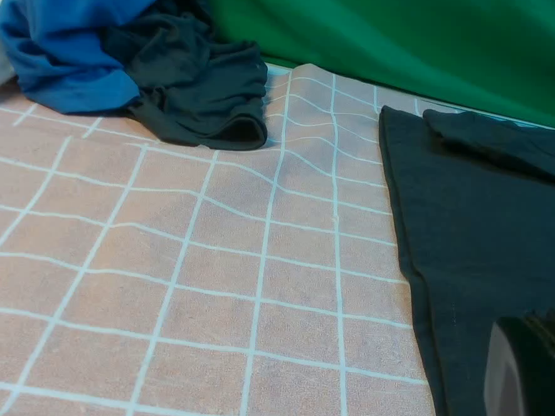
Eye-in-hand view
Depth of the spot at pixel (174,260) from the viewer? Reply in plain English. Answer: Roughly 33.0 centimetres.
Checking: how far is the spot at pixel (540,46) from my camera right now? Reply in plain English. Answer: Estimated at 60.0 centimetres.
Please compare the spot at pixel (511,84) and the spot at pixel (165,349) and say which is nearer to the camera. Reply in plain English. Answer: That's the spot at pixel (165,349).
